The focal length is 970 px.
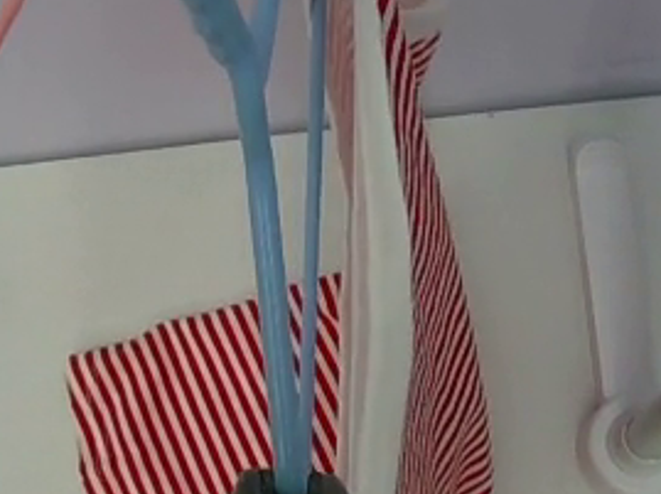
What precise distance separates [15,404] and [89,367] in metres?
0.05

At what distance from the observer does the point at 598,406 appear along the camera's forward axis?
529 millimetres

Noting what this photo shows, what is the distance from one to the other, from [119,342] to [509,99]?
0.937ft

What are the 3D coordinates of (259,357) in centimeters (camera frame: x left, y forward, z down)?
(4.2, 56.4, 6.6)

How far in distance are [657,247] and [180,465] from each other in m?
0.31

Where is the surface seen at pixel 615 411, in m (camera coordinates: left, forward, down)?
(-0.154, 0.517, 0.089)

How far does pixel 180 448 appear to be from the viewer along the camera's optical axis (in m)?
0.55

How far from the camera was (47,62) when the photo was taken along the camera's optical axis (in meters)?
0.53

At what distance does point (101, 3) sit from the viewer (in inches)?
19.40

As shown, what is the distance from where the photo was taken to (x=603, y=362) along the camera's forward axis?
542mm

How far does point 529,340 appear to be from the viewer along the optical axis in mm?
565

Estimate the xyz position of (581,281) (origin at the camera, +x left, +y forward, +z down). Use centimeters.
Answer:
(-14.9, 57.8, 2.1)

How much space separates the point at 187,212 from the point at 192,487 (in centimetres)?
17.4

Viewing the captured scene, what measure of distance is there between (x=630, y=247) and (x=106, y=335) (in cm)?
31.5

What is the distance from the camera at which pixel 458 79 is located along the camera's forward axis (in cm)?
59.3

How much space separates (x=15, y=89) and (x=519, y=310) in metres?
0.32

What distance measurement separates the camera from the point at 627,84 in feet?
2.03

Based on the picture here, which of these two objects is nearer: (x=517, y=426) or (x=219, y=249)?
(x=517, y=426)

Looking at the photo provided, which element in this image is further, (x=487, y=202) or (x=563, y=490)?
(x=487, y=202)

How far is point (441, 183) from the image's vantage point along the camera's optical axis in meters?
0.61
